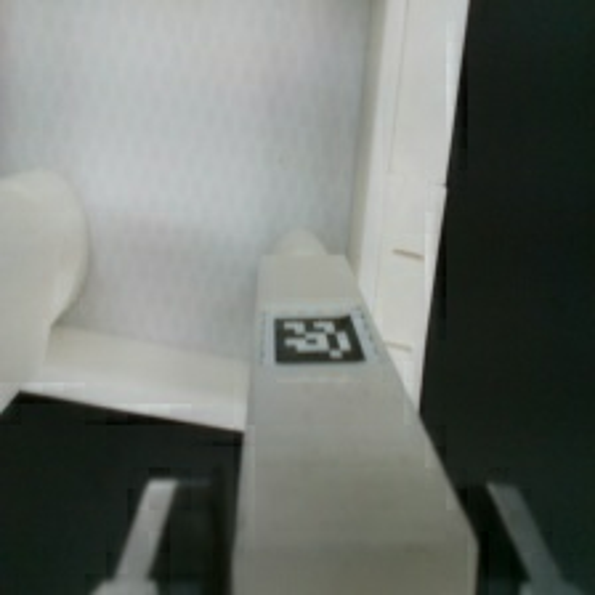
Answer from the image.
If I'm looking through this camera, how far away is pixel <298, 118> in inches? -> ~6.7 inches
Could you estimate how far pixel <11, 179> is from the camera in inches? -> ~6.0 inches
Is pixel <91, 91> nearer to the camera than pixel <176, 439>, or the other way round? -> pixel <91, 91>
